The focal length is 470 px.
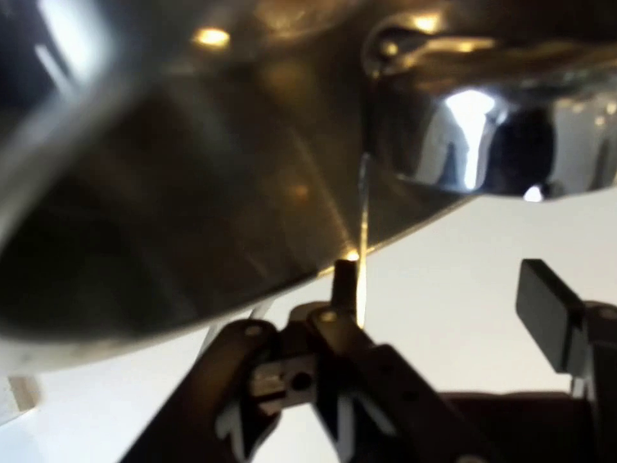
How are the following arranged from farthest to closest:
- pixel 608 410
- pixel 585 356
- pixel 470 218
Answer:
pixel 470 218
pixel 585 356
pixel 608 410

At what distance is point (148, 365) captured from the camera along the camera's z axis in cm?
50.0

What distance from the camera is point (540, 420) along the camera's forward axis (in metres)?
0.086

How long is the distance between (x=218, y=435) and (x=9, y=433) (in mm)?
540

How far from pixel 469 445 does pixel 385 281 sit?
40.7 centimetres

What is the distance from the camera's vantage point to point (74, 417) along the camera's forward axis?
50.3 cm

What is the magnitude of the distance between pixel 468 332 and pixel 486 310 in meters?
0.027

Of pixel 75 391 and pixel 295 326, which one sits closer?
pixel 295 326

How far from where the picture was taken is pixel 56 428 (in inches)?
19.86

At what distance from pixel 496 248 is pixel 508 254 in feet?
0.042

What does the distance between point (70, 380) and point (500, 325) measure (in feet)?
1.447

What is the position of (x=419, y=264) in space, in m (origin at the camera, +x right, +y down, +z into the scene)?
(0.112, 0.034, 0.470)

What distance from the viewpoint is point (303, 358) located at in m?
0.115

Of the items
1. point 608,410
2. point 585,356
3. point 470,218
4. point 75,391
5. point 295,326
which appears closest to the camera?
point 608,410

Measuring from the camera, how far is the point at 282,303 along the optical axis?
0.486 meters

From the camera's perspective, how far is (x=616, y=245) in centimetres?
44.4

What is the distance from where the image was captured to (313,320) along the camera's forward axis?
0.400 feet

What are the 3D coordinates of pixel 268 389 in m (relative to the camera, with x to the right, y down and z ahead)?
(-0.009, 0.038, 0.115)

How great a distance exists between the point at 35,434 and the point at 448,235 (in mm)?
466

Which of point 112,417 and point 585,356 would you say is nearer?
point 585,356

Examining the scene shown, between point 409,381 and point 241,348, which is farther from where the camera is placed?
point 241,348

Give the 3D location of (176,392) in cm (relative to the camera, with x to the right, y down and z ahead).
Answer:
(-2.6, 3.2, 9.8)

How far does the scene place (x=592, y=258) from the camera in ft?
1.463
